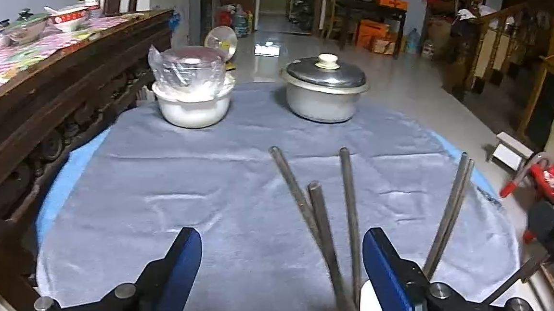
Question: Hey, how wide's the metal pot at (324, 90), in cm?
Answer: It's about 18.9 centimeters across.

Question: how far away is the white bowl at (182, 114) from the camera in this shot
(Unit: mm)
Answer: About 575 millimeters from the camera.

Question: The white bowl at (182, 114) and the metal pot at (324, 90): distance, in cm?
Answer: Straight line: 29.8 centimeters.

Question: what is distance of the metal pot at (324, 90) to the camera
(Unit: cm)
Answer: That's 60.8 centimeters.

